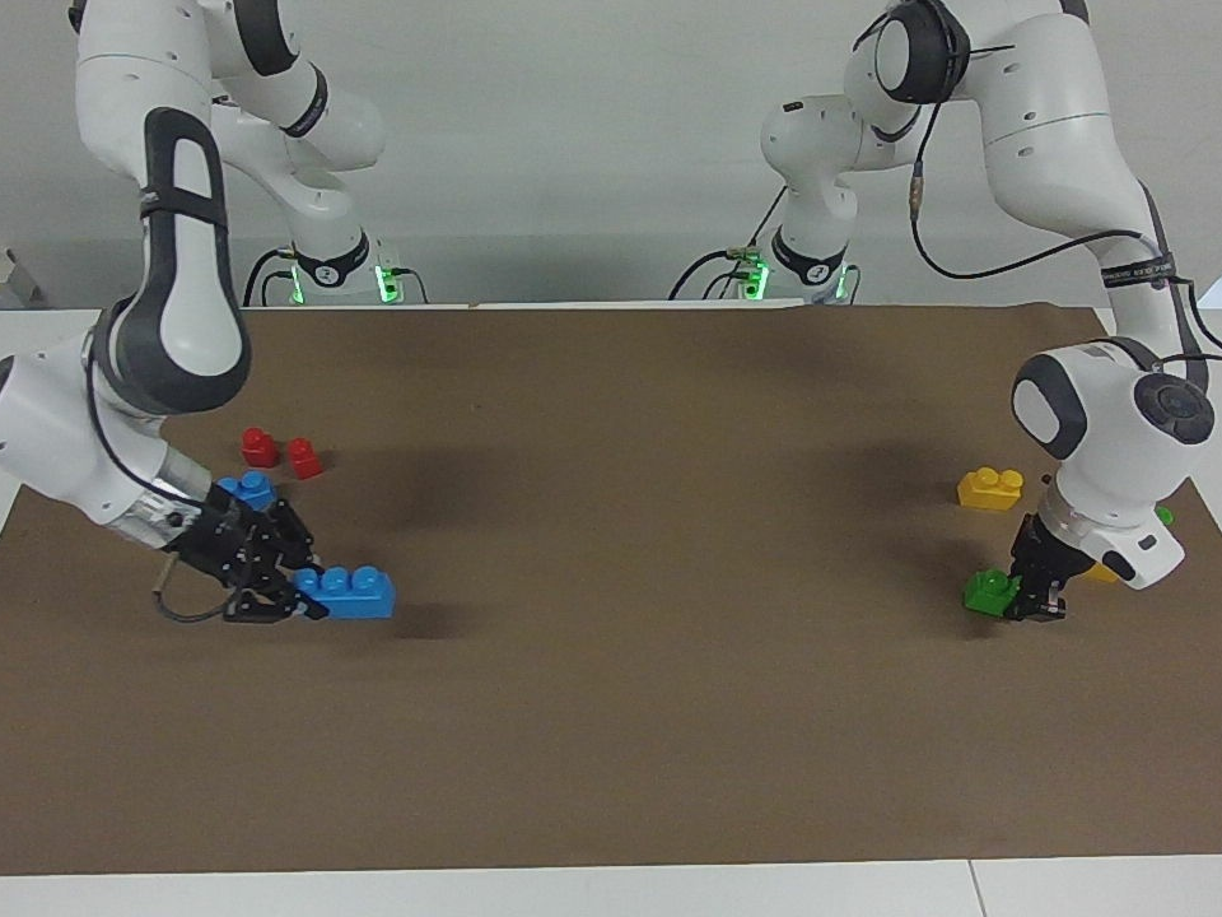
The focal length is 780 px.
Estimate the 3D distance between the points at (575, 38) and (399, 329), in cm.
74.9
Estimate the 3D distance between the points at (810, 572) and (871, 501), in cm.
14.2
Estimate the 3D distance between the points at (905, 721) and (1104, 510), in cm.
30.7
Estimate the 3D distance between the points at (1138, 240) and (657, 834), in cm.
75.9
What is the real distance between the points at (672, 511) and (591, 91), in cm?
101.9
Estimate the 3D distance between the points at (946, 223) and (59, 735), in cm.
203.3
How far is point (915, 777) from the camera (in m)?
0.837
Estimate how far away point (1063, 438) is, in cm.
74.9
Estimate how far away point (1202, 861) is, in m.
0.800
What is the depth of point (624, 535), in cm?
100.7
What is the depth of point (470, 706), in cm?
87.6
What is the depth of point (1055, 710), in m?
0.884
